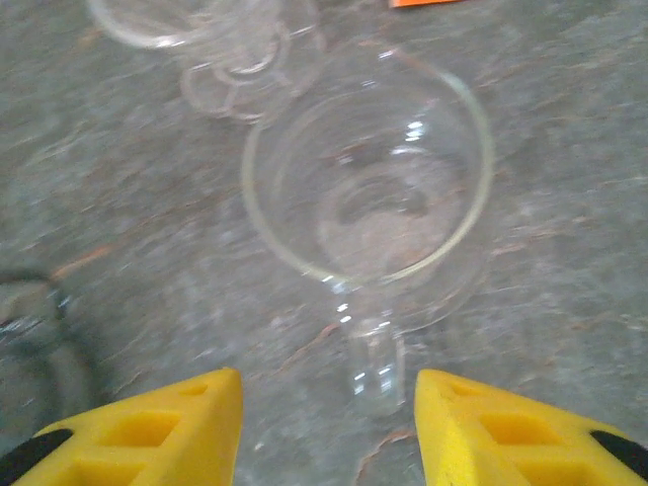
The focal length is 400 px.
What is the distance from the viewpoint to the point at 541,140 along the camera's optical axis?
0.679ft

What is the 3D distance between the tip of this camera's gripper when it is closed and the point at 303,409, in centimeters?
12.3

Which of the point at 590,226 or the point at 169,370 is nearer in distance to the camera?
the point at 590,226

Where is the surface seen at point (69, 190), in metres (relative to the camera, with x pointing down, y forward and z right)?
(-0.033, 0.266, -0.175)

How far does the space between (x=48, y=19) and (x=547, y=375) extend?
1.365 ft

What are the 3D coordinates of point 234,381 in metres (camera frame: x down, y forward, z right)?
(0.031, 0.085, -0.020)

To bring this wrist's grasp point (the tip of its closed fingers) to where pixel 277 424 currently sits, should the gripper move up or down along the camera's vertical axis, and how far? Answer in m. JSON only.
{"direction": "down", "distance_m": 0.061}

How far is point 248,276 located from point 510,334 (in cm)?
14.0

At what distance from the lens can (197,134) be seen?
0.254m

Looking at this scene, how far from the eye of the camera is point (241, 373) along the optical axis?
21.4cm

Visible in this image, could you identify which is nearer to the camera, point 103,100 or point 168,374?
point 168,374

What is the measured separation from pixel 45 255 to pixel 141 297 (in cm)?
8.1

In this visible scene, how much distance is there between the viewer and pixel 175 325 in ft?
0.750

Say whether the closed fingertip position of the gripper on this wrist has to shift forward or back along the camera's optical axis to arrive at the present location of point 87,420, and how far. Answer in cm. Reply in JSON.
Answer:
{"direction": "back", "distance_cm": 2.7}

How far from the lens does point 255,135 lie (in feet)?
0.800

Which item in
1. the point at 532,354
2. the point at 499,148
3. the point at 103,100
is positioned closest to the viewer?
the point at 532,354

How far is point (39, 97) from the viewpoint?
291 millimetres

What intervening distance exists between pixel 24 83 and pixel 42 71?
0.016 metres

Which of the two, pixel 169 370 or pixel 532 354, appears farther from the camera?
pixel 169 370

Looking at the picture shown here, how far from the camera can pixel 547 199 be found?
0.656 feet

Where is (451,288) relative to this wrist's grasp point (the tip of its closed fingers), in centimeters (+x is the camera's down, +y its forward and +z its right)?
(-1.1, 10.7, 6.2)

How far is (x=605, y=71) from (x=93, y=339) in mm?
327

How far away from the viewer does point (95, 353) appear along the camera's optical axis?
0.773ft

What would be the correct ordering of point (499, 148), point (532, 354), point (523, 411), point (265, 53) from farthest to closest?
1. point (265, 53)
2. point (499, 148)
3. point (532, 354)
4. point (523, 411)

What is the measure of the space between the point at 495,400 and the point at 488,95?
0.191 metres

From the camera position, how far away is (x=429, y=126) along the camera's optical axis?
0.726 feet

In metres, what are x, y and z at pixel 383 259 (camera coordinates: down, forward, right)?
(0.011, 0.211, 0.029)
